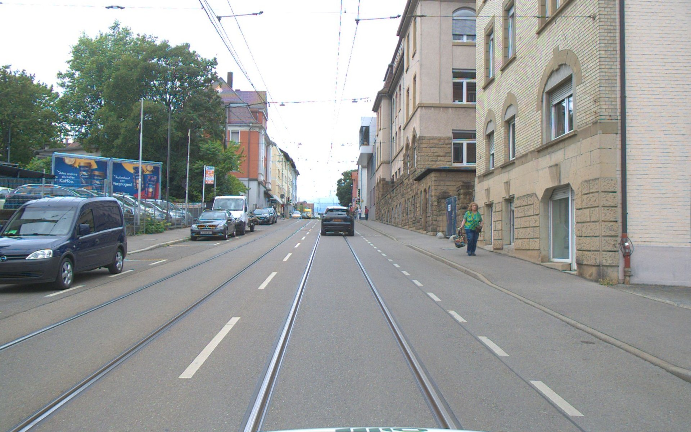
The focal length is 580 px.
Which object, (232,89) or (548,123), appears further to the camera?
(232,89)

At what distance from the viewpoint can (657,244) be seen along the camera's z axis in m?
12.7

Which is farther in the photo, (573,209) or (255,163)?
(255,163)

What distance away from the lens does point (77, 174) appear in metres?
42.6

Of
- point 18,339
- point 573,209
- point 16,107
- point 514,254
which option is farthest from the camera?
point 16,107

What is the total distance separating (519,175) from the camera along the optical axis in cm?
1817

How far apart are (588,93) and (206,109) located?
4173 cm

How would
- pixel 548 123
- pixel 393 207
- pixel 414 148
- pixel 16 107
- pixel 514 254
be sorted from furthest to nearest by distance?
pixel 16 107 → pixel 393 207 → pixel 414 148 → pixel 514 254 → pixel 548 123

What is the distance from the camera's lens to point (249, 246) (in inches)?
946

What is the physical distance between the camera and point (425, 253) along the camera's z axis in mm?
21385

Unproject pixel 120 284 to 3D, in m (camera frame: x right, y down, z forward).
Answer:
(-4.71, 1.39, 11.86)

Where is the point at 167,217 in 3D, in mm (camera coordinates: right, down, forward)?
(-10319, 279, 32651)

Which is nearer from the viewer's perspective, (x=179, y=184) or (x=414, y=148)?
(x=414, y=148)

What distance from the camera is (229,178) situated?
58525 mm

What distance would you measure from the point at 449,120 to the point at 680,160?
86.0 ft

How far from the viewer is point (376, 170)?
235ft

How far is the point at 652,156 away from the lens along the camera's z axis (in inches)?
505

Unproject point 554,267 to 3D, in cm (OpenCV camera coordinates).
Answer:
(538, 138, 1537)

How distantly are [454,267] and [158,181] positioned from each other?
3486cm

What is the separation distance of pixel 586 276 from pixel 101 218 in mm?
11053

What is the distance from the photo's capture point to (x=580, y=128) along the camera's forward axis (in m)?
13.8

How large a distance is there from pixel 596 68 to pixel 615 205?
300 centimetres

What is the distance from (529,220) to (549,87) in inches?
146
